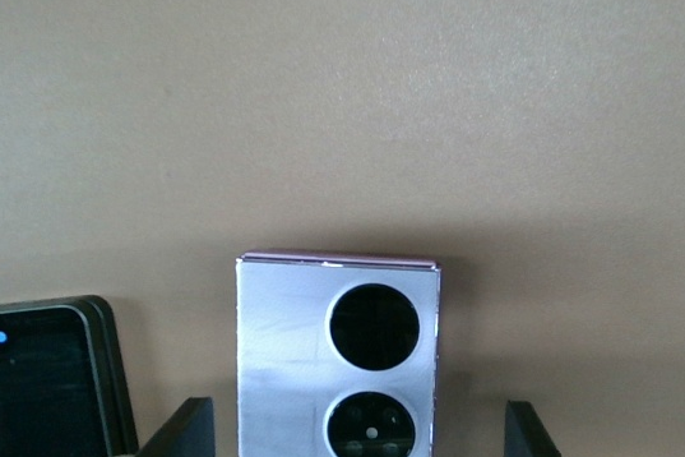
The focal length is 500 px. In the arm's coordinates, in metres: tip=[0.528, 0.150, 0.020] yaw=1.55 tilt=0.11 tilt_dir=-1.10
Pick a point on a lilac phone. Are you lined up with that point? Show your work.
Lilac phone: at (337, 367)
Where the gripper would land: (367, 389)
Error right in the image ≈ -0.011 m
Error up in the image ≈ 0.009 m
Image right, in the arm's axes = (cos(yaw), sin(yaw)) = (cos(1.55), sin(1.55)) = (0.021, 1.000)
Image up, in the arm's axes = (-sin(yaw), cos(yaw)) = (-1.000, 0.021)
Move = error right × image right + error up × image up = -0.011 × (0.021, 1.000) + 0.009 × (-1.000, 0.021) = (-0.009, -0.011) m
New position = tip + move = (0.528, 0.150) + (-0.009, -0.011) = (0.519, 0.139) m
Length of the move = √((-0.009)² + (-0.011)²) = 0.014 m
Lined up (within 0.02 m)? 0.014 < 0.02, so yes
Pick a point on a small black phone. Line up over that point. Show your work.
Small black phone: at (50, 378)
Where the gripper would land: (367, 389)
Error right in the image ≈ -0.126 m
Error up in the image ≈ 0.000 m
Image right, in the arm's axes = (cos(yaw), sin(yaw)) = (cos(1.55), sin(1.55)) = (0.021, 1.000)
Image up, in the arm's axes = (-sin(yaw), cos(yaw)) = (-1.000, 0.021)
Move = error right × image right + error up × image up = -0.126 × (0.021, 1.000) + 0.000 × (-1.000, 0.021) = (-0.003, -0.126) m
New position = tip + move = (0.528, 0.150) + (-0.003, -0.126) = (0.525, 0.024) m
Length of the move = √((-0.003)² + (-0.126)²) = 0.126 m
Lined up before the move (within 0.02 m)? 0.126 ≥ 0.02, so no
